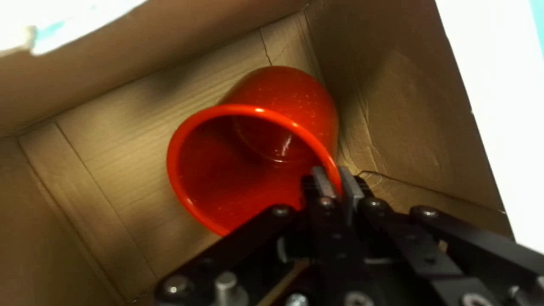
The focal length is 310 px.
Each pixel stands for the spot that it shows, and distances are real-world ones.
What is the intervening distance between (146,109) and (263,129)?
89 millimetres

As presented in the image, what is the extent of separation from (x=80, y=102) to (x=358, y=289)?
216 millimetres

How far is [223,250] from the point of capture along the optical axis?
9.8 cm

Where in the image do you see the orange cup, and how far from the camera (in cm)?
(293, 95), 15.6 cm

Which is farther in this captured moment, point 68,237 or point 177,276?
point 68,237

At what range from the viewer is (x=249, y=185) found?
0.212 meters

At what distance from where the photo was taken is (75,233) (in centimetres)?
23.6

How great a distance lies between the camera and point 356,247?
0.311ft

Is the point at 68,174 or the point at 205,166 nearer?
the point at 205,166

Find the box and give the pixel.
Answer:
(102, 153)

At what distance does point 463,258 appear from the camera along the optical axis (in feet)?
0.353

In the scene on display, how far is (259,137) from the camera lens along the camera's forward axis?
234 millimetres

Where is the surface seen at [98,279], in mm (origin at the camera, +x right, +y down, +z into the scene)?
(-136, 99, 245)

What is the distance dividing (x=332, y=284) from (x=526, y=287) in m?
0.062

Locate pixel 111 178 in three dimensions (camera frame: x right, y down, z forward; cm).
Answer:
(-12.2, 1.9, 23.6)

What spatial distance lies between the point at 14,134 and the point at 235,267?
0.212 meters

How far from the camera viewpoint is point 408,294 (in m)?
0.085

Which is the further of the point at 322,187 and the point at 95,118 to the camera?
the point at 95,118

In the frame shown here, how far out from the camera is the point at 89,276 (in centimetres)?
23.7
